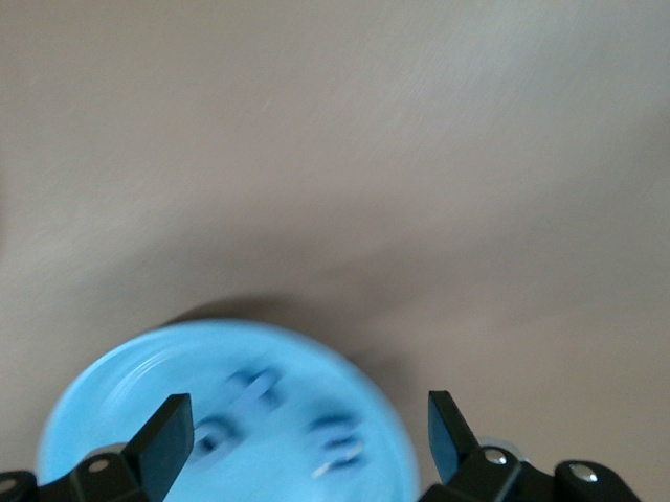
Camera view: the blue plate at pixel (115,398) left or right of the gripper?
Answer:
left
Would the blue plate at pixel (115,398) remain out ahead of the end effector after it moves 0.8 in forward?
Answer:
yes
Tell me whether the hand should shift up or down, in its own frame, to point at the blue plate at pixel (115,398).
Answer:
down
